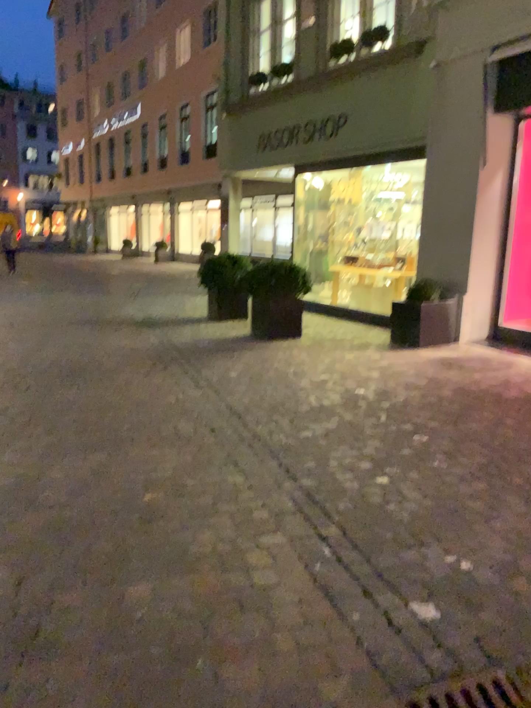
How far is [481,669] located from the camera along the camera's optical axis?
179cm

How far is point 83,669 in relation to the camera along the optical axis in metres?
1.68

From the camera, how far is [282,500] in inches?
114

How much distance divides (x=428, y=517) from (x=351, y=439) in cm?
108

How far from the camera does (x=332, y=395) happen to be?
188 inches

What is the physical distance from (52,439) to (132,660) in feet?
6.80

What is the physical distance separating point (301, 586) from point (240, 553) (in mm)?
317

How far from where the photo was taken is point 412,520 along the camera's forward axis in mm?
2695

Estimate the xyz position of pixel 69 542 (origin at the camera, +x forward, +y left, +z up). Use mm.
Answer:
(2379, 794, -797)

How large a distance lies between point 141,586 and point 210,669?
0.50m

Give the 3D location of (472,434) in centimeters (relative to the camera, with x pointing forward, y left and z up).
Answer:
(384, -137, -58)

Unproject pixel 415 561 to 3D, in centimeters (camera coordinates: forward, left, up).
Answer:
(236, -61, -87)

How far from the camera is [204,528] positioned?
2.58 meters

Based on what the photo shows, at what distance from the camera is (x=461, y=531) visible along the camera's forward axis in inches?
102

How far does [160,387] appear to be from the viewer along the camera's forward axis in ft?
16.0

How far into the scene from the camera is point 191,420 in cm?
407

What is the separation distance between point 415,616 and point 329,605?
30cm

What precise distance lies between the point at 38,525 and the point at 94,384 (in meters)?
2.48
